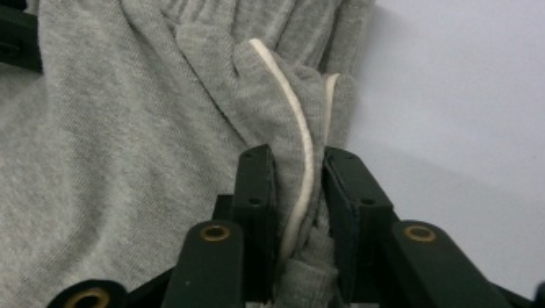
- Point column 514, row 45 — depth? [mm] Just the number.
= 121
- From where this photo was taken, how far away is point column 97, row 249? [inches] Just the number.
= 4
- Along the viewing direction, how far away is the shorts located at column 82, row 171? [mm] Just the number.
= 115
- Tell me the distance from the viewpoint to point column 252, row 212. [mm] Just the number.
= 74
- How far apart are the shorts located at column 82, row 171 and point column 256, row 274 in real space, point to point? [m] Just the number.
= 0.07
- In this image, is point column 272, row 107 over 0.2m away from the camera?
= No
